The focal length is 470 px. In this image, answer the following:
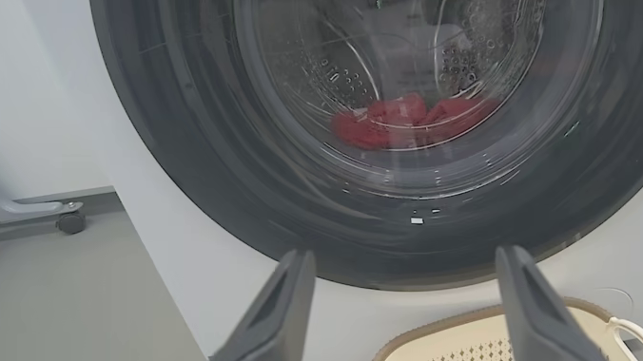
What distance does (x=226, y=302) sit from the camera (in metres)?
0.50

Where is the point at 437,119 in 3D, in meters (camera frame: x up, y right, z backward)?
(0.064, 0.118, -0.473)

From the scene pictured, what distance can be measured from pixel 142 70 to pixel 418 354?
14.93 inches

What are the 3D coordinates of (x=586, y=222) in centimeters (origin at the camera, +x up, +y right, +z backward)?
(-3.7, 22.8, -38.0)

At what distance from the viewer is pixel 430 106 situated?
46.6 centimetres

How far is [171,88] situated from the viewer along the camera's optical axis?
0.36 metres

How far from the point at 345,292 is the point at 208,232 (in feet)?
0.49

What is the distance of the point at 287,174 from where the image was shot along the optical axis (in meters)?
0.42

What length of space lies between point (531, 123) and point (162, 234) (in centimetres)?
35.4

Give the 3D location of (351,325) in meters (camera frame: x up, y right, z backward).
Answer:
(-0.158, 0.033, -0.518)

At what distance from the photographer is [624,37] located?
1.064 feet

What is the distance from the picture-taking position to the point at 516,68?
16.45 inches

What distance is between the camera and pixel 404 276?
1.404 feet

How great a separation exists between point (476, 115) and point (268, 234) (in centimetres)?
23.1

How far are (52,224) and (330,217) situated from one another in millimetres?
993

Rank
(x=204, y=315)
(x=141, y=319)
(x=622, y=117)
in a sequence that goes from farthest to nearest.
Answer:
(x=141, y=319)
(x=204, y=315)
(x=622, y=117)

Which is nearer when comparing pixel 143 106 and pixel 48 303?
pixel 143 106

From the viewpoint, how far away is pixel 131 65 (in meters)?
0.34

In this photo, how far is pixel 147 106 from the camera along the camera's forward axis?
1.184 feet

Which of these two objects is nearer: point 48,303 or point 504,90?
point 504,90

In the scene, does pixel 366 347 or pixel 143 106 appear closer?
pixel 143 106

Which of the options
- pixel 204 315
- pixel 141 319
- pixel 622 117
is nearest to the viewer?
pixel 622 117

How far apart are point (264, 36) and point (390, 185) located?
0.571 ft
